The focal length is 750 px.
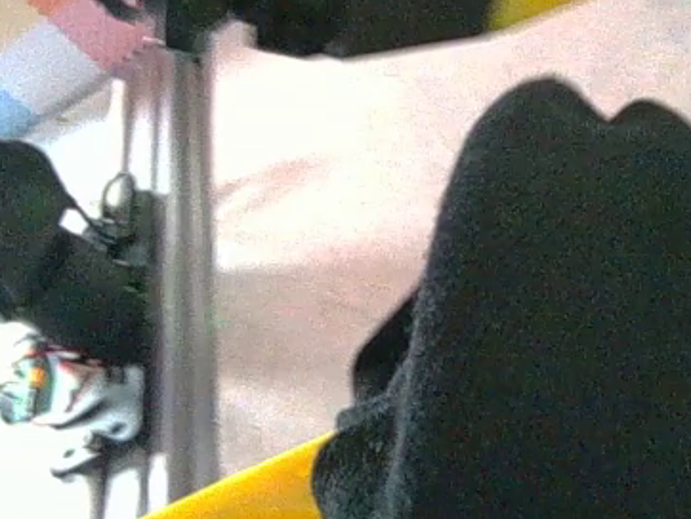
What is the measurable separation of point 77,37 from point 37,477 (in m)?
0.40

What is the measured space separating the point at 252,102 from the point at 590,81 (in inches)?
10.23

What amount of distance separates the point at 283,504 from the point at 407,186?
0.35 m

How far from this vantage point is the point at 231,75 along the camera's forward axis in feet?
1.93

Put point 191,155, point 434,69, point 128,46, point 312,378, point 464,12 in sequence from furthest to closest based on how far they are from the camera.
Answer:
point 128,46 > point 191,155 > point 434,69 > point 312,378 > point 464,12

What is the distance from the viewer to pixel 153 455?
414 mm

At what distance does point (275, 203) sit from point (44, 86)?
0.36m

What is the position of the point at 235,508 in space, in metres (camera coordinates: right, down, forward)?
(-0.010, 0.023, 0.073)

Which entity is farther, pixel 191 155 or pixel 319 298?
pixel 191 155

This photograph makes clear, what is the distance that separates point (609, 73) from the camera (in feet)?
1.25

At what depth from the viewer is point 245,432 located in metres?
0.39

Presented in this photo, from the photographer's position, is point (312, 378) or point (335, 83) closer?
point (312, 378)

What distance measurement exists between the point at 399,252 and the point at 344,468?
0.32 metres

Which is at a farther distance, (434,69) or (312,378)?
(434,69)

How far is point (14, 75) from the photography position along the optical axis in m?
0.70

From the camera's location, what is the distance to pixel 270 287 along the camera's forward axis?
43.7 cm

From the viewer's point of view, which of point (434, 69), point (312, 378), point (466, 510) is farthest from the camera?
point (434, 69)

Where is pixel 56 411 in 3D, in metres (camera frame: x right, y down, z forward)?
(-0.173, 0.090, 0.467)

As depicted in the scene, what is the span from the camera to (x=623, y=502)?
0.202ft

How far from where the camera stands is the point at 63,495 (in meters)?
0.44

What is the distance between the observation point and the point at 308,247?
17.20 inches

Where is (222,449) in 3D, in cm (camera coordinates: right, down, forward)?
(-6.2, 9.5, 39.4)

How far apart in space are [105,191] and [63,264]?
5.71 inches
